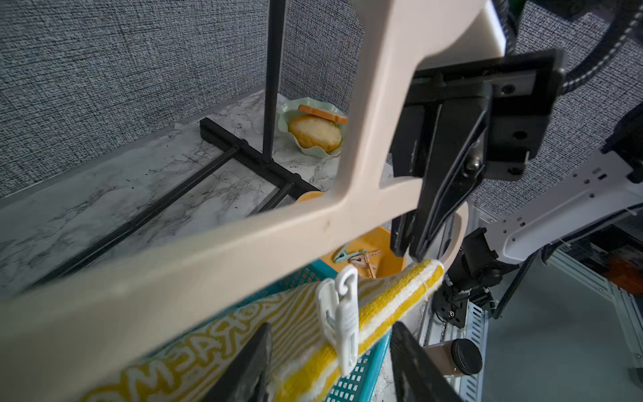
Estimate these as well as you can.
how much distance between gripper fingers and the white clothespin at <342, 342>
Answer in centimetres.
0.8 cm
